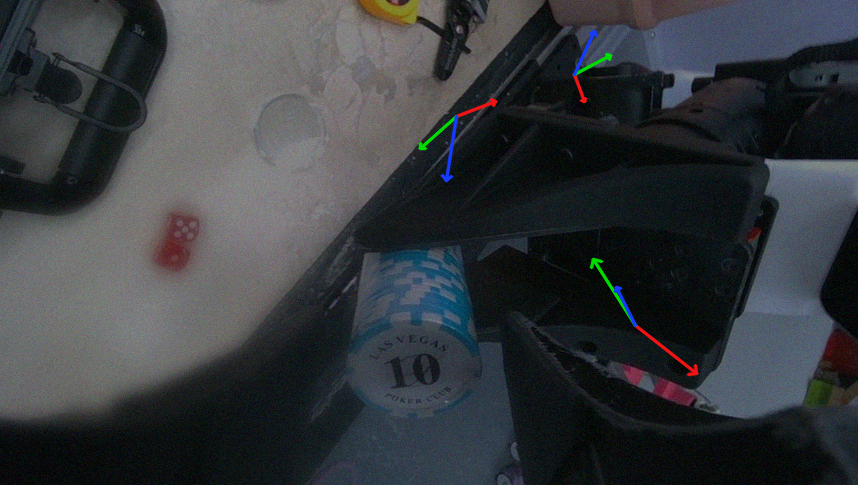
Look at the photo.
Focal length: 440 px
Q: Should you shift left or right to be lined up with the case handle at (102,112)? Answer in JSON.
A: {"value": "left"}
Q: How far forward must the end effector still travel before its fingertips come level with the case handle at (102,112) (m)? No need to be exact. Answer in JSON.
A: {"value_m": 0.14}
